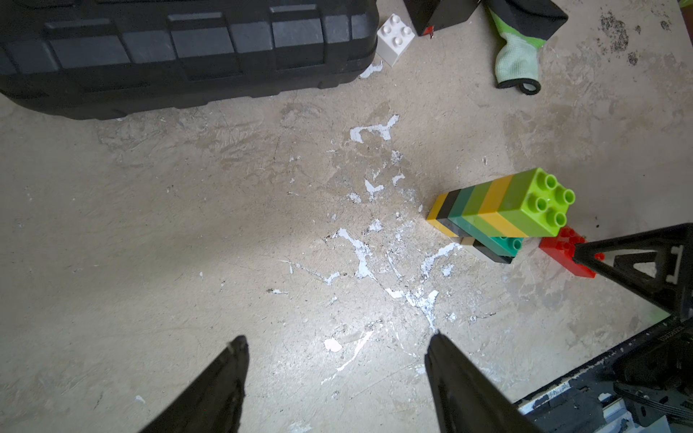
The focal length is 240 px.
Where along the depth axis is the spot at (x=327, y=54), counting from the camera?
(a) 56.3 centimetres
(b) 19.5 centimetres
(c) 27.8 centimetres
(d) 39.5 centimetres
(b)
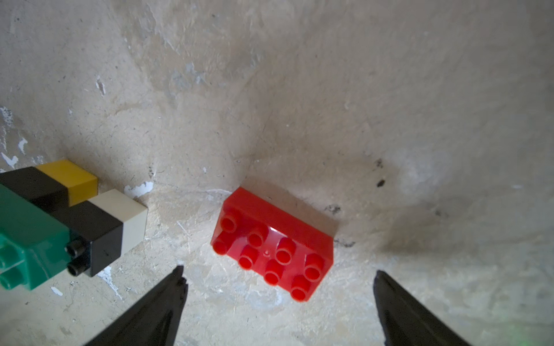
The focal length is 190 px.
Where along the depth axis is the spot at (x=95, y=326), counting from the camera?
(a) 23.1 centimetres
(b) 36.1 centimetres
(a)
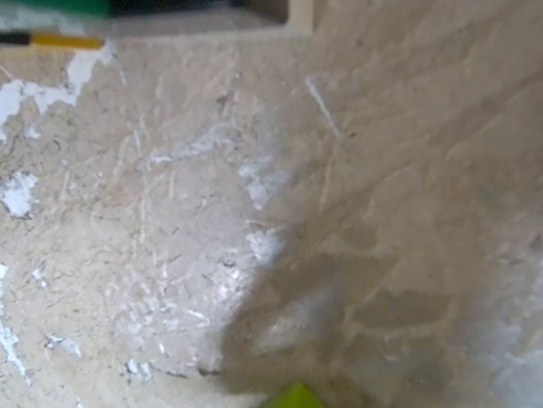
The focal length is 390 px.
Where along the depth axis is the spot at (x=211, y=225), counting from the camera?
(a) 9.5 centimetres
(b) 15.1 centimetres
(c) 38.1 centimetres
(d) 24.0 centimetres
(a)
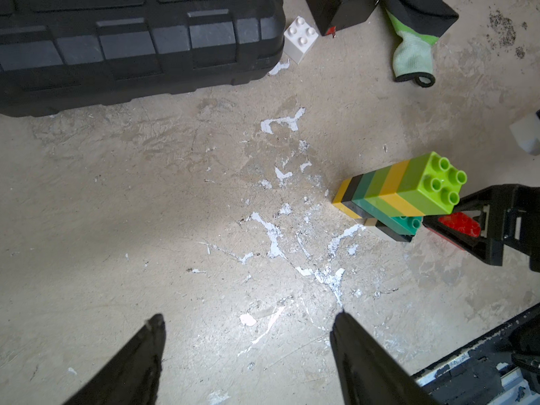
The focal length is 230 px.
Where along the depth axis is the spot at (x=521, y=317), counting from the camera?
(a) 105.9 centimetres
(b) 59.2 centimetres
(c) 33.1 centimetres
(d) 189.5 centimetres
(c)
